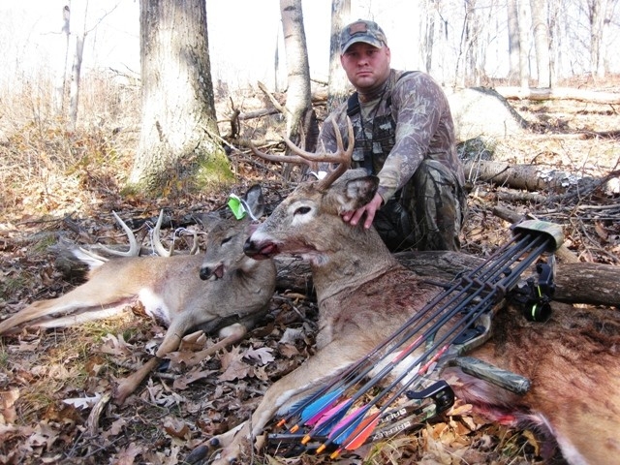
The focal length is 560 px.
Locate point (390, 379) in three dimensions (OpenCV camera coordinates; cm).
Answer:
(44, 80, 303)

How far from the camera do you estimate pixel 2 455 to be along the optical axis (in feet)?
9.14

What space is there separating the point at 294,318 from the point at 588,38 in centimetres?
3563

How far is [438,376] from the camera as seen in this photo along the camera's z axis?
2904 mm

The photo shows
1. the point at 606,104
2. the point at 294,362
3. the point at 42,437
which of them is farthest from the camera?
the point at 606,104

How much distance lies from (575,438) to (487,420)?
0.50 meters

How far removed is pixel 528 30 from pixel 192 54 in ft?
63.5

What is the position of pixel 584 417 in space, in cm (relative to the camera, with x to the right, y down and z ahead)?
(123, 83, 249)

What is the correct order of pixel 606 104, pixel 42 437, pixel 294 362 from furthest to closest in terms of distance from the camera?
pixel 606 104
pixel 294 362
pixel 42 437

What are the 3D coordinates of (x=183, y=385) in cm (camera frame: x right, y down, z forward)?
(-79, 95, 348)

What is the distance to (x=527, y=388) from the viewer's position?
103 inches

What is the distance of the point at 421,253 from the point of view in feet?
13.2

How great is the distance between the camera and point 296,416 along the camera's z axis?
9.12ft

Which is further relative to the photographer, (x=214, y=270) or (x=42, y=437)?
(x=214, y=270)

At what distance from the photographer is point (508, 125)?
9258mm

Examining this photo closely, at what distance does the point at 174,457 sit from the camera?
8.96 feet

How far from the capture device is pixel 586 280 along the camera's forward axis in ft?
10.5

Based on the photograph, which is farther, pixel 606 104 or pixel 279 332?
pixel 606 104

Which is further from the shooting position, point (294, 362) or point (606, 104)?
point (606, 104)

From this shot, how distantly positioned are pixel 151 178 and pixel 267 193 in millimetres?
1541

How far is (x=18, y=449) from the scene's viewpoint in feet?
9.39

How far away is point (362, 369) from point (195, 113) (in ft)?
17.2

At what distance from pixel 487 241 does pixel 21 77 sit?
8.92 meters
